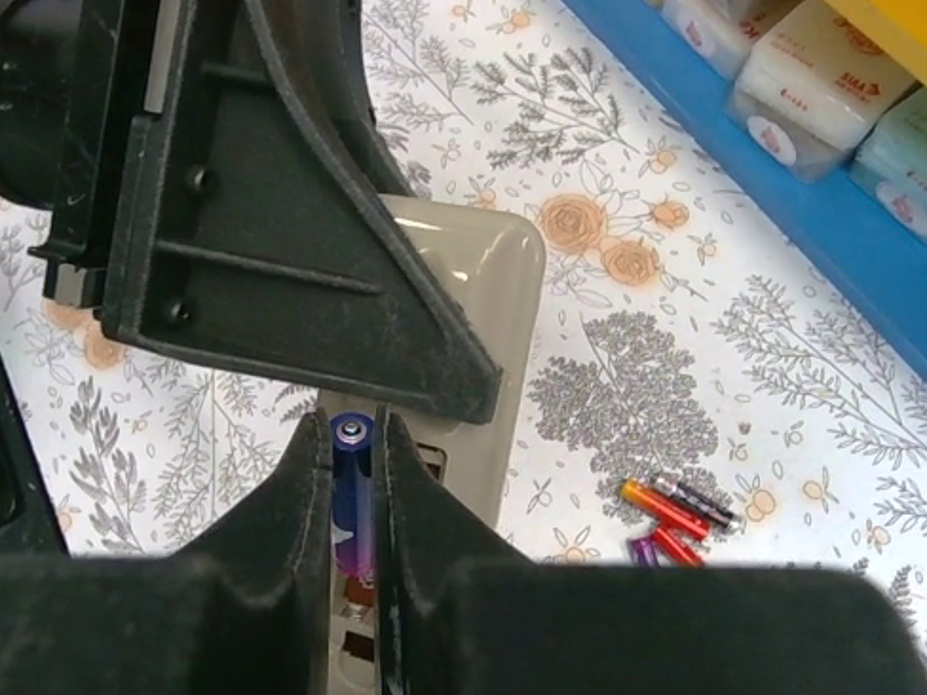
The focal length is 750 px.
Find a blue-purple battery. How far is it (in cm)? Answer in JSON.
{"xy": [352, 430], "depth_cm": 13.7}
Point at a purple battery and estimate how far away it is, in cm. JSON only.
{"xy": [643, 545], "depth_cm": 35.4}
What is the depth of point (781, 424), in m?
0.373
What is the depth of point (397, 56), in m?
0.497
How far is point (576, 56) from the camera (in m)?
0.475
